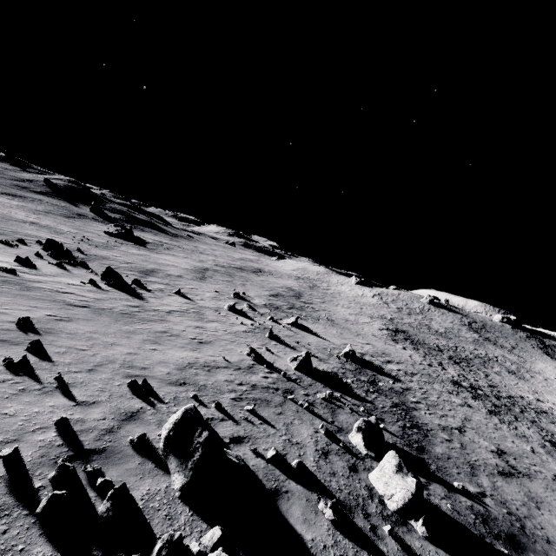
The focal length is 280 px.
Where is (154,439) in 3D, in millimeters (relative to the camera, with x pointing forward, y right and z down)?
(6859, -3055, 3976)

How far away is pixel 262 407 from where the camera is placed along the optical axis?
1096cm

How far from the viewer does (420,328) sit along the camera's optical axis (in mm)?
54562

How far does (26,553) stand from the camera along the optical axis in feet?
12.3

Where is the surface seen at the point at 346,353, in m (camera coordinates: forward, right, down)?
(23.48, 5.76, 6.35)

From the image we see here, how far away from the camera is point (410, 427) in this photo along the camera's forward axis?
1463cm

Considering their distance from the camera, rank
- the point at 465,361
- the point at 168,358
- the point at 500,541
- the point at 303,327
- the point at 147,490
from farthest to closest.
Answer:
the point at 465,361 → the point at 303,327 → the point at 168,358 → the point at 500,541 → the point at 147,490

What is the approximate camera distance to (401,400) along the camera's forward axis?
59.9 feet

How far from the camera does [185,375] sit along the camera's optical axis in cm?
1113

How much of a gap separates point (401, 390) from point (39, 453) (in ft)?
68.2

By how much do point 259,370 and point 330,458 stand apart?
6418 mm

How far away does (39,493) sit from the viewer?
15.0 feet

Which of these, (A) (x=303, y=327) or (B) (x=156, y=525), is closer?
(B) (x=156, y=525)

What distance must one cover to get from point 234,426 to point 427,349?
40905mm

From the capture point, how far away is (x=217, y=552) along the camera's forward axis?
451 centimetres

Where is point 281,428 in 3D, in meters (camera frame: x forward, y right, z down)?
(9.93, 0.11, 5.38)

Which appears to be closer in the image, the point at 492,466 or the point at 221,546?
the point at 221,546

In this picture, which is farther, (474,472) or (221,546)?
(474,472)

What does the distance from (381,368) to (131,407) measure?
841 inches

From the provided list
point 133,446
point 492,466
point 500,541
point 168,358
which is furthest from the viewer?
point 492,466

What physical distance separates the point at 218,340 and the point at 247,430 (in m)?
8.75

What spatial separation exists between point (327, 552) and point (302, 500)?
1.24m

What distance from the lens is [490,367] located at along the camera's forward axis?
43156mm
